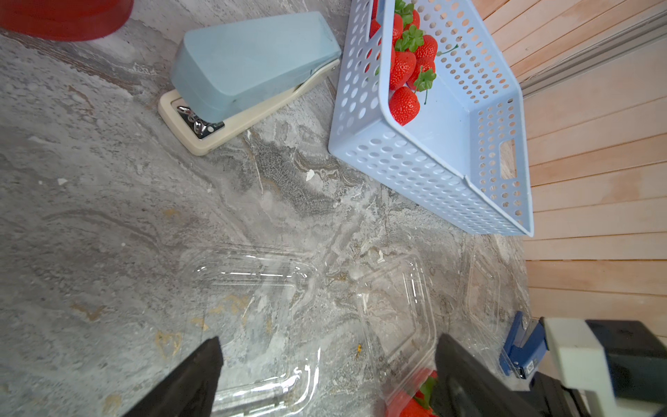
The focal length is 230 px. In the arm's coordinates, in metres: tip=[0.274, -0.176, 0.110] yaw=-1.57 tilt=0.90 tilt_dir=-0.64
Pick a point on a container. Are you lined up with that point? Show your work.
Container: pixel (434, 158)
Spot straight below the gripper: (249, 310)
Offset right in the picture: about 0.119 m
Offset up in the picture: about 0.111 m
Picture right, in the arm's axes = (cos(yaw), sin(yaw)) = (cos(-1.57), sin(-1.57)) = (0.001, -1.000)
Picture up, in the arm's axes = (-sin(yaw), cos(yaw)) = (1.000, 0.001)
Move = offset right * picture right + offset up * picture up = 0.119 * (0.001, -1.000) + 0.111 * (1.000, 0.001) = (0.111, -0.119) m
Goal = tip + move = (0.274, -0.176) + (0.111, -0.119) = (0.385, -0.295) m
Distance to move = sqrt(0.111^2 + (-0.119)^2) = 0.163 m
Lined up (within 0.02 m)? 0.163 >= 0.02, so no
